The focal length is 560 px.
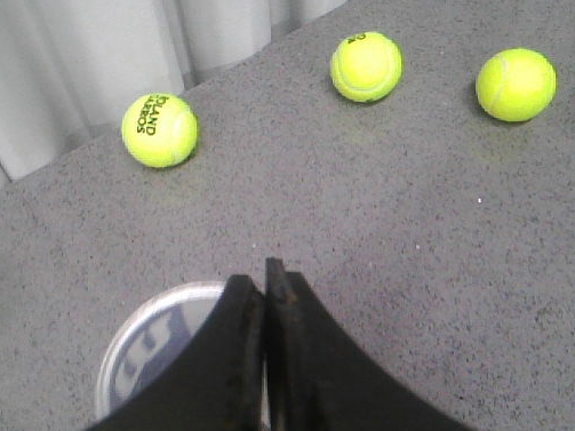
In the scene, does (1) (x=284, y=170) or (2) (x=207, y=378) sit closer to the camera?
(2) (x=207, y=378)

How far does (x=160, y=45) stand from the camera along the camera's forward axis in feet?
1.717

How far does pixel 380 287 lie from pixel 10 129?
338mm

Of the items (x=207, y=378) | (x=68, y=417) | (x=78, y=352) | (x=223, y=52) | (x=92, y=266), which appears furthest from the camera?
(x=223, y=52)

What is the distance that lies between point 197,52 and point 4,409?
395 mm

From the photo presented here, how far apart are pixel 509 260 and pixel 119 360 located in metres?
0.342

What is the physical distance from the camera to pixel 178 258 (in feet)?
1.564

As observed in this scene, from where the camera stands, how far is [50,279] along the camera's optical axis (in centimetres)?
47.1

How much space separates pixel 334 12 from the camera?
2.166 ft

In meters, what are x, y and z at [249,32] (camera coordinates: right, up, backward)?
(-0.041, 0.200, -0.604)

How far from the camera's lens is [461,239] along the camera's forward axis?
47.3 cm

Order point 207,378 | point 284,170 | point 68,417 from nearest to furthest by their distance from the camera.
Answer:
point 207,378
point 68,417
point 284,170

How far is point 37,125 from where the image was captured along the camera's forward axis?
487 mm

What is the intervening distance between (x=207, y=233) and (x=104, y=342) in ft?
0.397

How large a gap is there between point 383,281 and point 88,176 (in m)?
0.294

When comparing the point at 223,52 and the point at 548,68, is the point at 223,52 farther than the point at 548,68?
Yes

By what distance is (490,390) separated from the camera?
15.92 inches

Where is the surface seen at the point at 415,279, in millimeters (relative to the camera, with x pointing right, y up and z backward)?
(101, -50, -454)

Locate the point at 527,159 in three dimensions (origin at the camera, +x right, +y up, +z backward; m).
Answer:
(0.216, 0.051, -0.517)

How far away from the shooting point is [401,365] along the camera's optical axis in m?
0.416

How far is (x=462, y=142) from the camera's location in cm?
53.2

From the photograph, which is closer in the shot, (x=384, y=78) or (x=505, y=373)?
(x=505, y=373)

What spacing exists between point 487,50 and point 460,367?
0.353 meters
